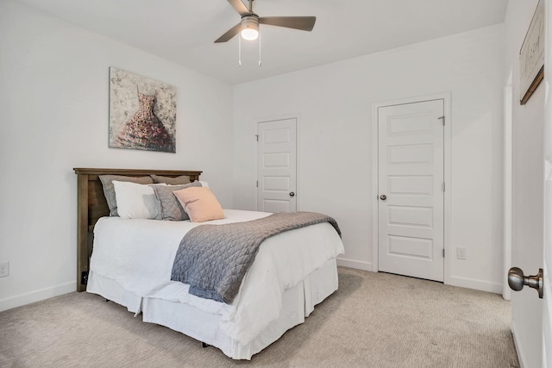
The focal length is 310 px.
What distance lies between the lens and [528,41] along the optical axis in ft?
4.90

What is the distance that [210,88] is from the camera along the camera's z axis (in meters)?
4.50

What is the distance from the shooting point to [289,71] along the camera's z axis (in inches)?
167

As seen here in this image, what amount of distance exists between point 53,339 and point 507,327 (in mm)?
3214

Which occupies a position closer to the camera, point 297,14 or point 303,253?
point 303,253

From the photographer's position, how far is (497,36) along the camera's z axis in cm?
297

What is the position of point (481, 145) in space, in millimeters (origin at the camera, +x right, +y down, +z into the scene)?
(2043, -385, 3039)

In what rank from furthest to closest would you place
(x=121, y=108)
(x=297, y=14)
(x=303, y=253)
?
(x=121, y=108)
(x=297, y=14)
(x=303, y=253)

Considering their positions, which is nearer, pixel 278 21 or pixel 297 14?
pixel 278 21

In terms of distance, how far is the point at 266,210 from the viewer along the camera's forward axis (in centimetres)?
459

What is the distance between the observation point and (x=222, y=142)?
4.70 meters

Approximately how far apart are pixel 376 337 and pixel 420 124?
2307 mm

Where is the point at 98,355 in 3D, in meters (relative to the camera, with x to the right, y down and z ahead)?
(-1.10, 1.06, 1.90)

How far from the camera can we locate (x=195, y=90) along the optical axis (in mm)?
4254

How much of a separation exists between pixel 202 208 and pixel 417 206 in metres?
2.33

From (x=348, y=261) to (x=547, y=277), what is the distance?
3436 millimetres

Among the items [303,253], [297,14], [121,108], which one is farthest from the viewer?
[121,108]

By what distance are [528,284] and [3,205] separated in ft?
11.0

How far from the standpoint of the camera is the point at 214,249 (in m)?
1.92

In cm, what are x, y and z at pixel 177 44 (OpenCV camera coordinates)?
(-110, -155, 340)

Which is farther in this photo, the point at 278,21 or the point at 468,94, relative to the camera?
the point at 468,94

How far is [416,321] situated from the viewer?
238cm

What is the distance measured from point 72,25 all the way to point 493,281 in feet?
15.7
